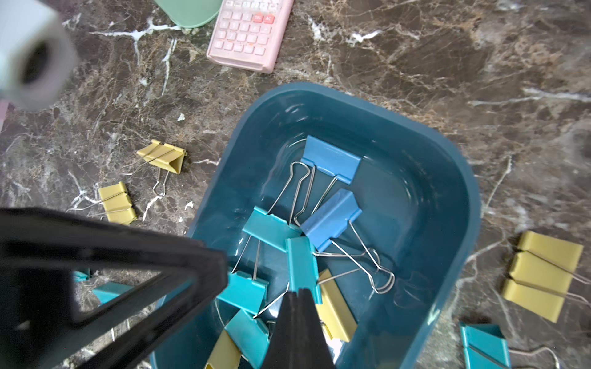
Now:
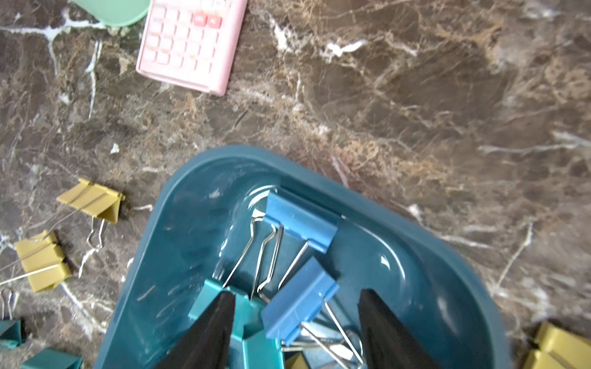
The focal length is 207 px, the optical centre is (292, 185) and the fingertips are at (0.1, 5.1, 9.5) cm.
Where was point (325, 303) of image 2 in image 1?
[350, 224]
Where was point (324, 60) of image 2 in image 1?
[349, 45]
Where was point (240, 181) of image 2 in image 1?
[285, 129]
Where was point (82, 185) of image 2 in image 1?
[154, 144]
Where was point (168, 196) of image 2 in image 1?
[242, 124]
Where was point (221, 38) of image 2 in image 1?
[273, 30]
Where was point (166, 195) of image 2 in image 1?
[242, 123]
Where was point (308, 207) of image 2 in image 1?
[337, 146]
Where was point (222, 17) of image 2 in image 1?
[274, 16]
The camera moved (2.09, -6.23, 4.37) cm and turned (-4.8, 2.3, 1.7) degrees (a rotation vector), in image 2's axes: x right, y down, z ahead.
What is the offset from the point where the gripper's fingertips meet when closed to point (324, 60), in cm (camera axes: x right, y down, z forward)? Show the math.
Same point in image 1: (349, 45)
Lens distortion: small, but non-square pixels can throw off triangulation
Depth ≈ 15.4 cm
Right of the camera ≈ 2.4 cm
Down from the camera ≈ -8.7 cm
From the fingertips = (right, down, depth) - fingertips = (2.4, -8.7, 15.4) - (0.1, 5.1, 9.5) = (2.3, -13.8, 5.9) cm
Between the fingers? no
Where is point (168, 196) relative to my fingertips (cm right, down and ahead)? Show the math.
Same point in image 1: (242, 124)
Lens distortion: small, but non-square pixels can throw off triangulation
Depth ≈ 10.9 cm
Right of the camera = (x - centre x) · depth / focal length = (168 - 292) · 10.9 / 207 = -6.5 cm
Down from the camera = (y - centre y) · depth / focal length = (196 - 185) · 10.9 / 207 = 0.6 cm
From the fingertips = (right, down, depth) - fingertips = (-6.5, 0.6, 10.9) - (0.1, 5.1, 9.5) = (-6.6, -4.5, 1.4) cm
Between the fingers? no
